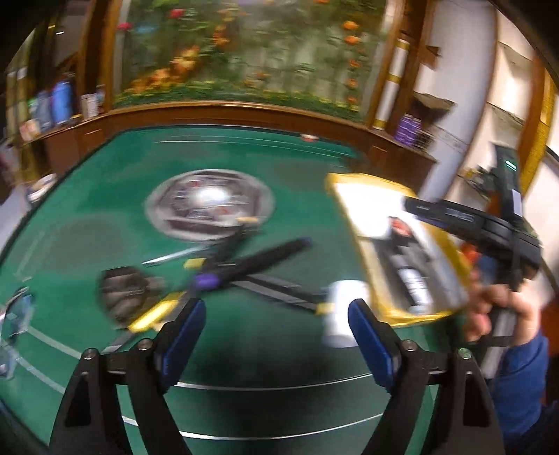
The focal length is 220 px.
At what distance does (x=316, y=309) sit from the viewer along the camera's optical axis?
209mm

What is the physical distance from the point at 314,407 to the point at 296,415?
0.057ft

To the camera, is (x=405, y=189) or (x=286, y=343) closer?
(x=286, y=343)

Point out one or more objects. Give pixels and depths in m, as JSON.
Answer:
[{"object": "tray", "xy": [437, 315], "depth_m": 0.181}]

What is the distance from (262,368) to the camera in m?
0.161

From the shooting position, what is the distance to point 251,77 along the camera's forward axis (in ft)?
3.352

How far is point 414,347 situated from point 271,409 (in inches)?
5.13

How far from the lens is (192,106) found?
101.6cm

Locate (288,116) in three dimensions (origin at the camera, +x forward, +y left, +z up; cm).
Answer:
(114.5, -7.5, 75.6)

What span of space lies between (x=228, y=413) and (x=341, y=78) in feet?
5.233

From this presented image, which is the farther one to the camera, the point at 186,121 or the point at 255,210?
the point at 186,121

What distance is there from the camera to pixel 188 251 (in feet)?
0.782

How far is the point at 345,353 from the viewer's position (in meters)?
0.181

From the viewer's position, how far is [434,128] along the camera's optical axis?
1173 millimetres

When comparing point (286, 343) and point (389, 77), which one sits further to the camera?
point (389, 77)

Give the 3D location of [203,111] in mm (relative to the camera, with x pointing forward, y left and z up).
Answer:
(1051, 433, 773)

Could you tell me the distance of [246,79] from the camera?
40.43 inches
